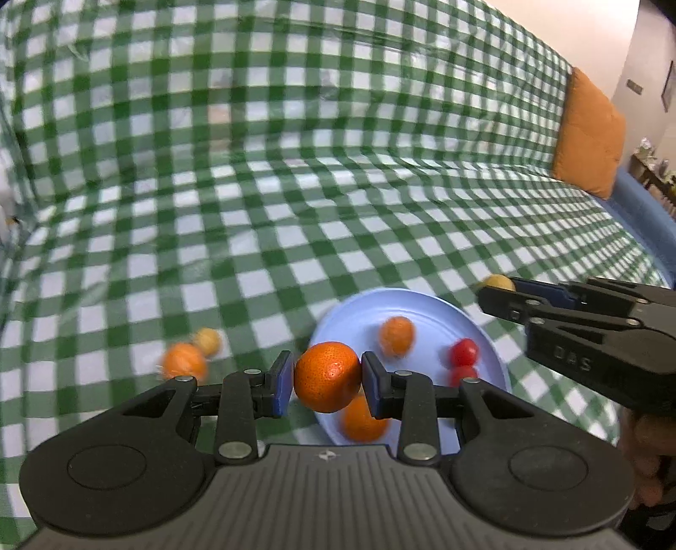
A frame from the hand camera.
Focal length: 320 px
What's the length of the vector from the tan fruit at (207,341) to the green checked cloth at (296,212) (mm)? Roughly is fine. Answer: 231
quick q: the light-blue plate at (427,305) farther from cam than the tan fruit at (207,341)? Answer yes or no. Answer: Yes.
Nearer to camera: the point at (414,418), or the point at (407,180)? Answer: point at (414,418)
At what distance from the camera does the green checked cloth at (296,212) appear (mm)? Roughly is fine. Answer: 425
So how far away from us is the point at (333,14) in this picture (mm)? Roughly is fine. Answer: 384
